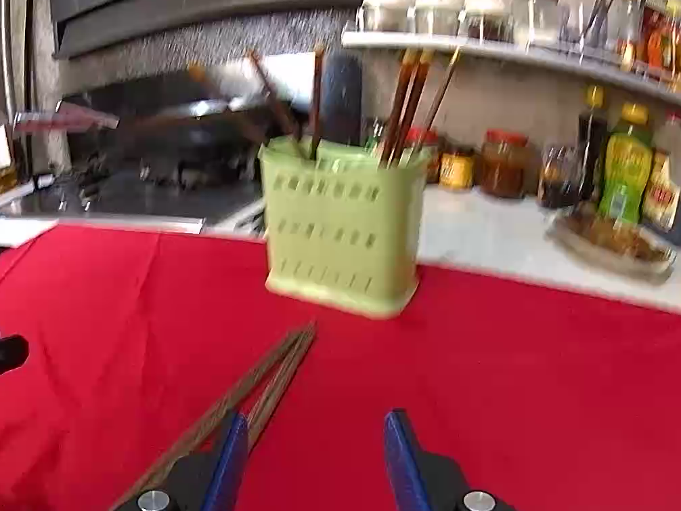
Would the green perforated utensil holder at (343, 219) make it through a 290 millimeters-wide passage? Yes.
What depth would a depth sensor at the camera report for the green perforated utensil holder at (343, 219)? ~342 millimeters.
What depth does the camera see the red cloth at (573, 406) at? ~260 millimeters.
